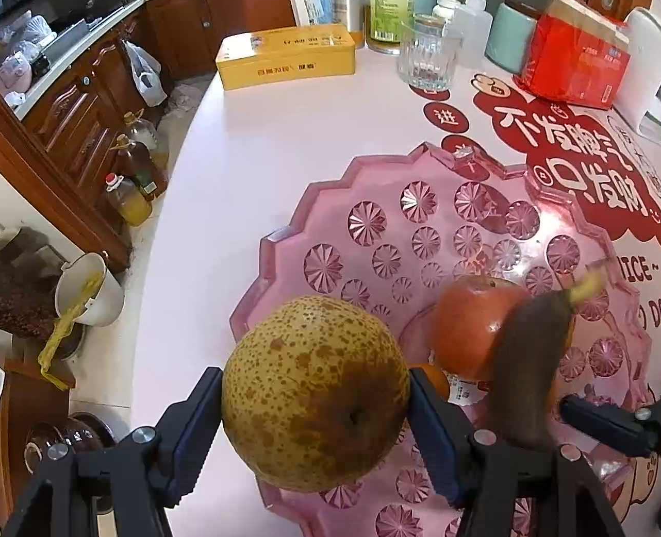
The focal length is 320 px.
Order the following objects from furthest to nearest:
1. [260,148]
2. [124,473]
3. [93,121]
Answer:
[93,121] → [260,148] → [124,473]

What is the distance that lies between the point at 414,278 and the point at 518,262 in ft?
0.28

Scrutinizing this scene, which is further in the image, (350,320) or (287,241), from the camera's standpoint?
(287,241)

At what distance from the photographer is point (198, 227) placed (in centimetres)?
26.2

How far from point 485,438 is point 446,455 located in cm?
1.2

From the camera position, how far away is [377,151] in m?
0.30

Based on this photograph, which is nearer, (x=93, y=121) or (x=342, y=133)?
(x=342, y=133)

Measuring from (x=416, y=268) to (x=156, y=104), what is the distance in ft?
5.48

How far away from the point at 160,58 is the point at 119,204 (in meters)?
1.09

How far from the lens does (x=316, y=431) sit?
78mm

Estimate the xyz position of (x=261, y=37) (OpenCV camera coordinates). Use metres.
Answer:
(-0.091, -0.335, 0.360)

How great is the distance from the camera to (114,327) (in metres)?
0.97

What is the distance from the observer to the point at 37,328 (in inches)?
28.40

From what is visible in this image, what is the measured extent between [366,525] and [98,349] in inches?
48.19

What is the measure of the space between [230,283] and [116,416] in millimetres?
1015

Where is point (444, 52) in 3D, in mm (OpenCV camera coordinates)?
(149, -278, 317)

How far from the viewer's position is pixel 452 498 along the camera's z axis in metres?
0.06

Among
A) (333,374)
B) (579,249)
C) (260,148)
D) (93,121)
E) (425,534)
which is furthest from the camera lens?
(93,121)

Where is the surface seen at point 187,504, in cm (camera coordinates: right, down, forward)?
(-9.7, 16.2, 15.8)

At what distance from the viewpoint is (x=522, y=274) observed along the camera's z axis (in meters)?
0.21

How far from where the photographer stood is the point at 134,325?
98.2 centimetres

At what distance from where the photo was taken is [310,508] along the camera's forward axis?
0.12 meters

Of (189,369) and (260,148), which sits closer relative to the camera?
(189,369)
